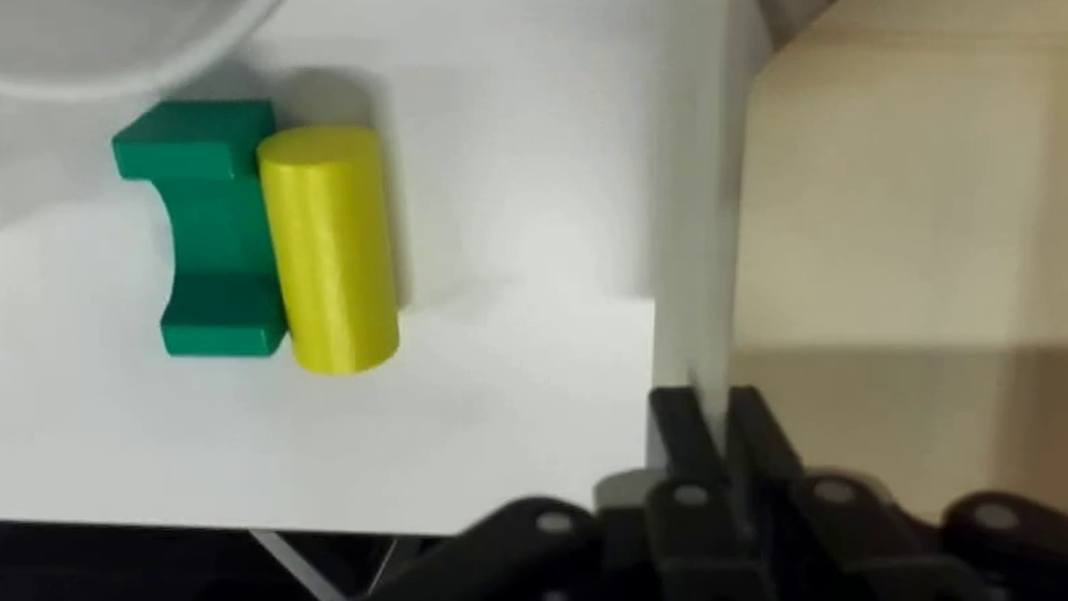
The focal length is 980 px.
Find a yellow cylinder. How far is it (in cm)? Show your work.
Pixel: (321, 163)
Endpoints: (315, 127), (346, 372)
Size in the image = √((346 − 315)² + (372 − 127)²) = 247 px
Physical size ≈ 6.3 cm
Distance = focal length × physical size ÷ size in the image = 980 × 6.3 ÷ 247 = 25.0 cm
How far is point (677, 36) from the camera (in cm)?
22.7
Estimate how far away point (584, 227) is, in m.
0.26
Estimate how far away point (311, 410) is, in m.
0.30
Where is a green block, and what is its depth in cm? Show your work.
Pixel: (184, 150)
Endpoints: (191, 102), (205, 354)
Size in the image = √((205 − 191)² + (354 − 102)²) = 252 px
Physical size ≈ 6.4 cm
Distance = focal length × physical size ÷ size in the image = 980 × 6.4 ÷ 252 = 24.9 cm
